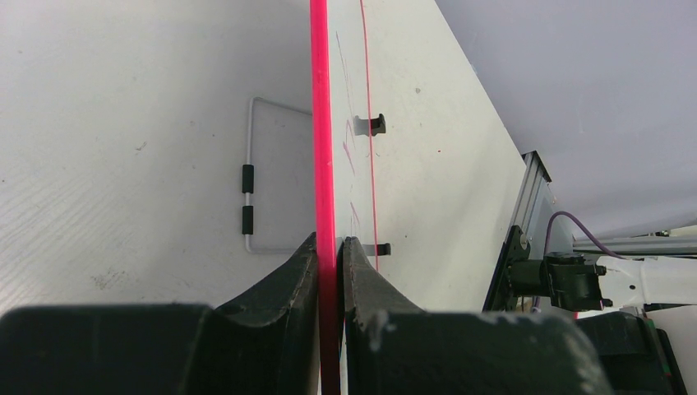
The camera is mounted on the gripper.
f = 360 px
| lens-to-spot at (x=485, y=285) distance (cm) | 59.0 |
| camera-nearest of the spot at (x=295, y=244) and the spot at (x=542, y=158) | spot at (x=295, y=244) |
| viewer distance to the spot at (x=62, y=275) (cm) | 23.7 |
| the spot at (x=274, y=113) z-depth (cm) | 36.5 |
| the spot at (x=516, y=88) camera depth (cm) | 70.1 |
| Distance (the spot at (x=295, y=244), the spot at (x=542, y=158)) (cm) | 66.4 |
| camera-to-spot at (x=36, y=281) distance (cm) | 22.8 |
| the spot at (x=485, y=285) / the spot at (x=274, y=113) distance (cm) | 44.4 |
